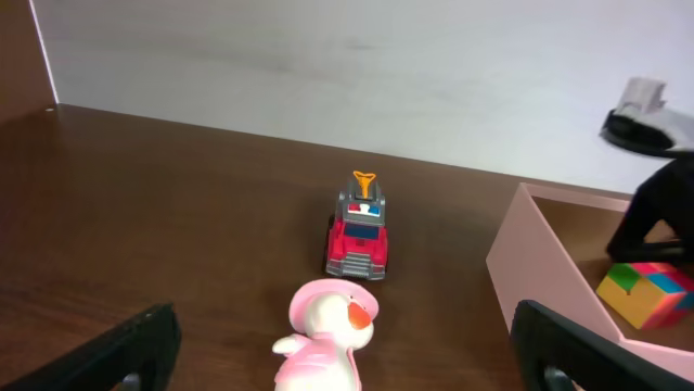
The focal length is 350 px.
<question>What's the lateral misalignment of the pink-hatted duck toy at <333, 307> relative to the jaws (centimeters)? Spell it out.</question>
<answer>One centimetre to the left.</answer>
<question>Distance between end-effector fingertips and the truck at <355, 260> (centimeters)? Spell it out.</question>
<answer>Twenty-three centimetres.</answer>
<question>distance gripper fingertips→the cube at <646, 289> (centimeters)? Spell it out.</question>
<answer>Thirty-eight centimetres.</answer>
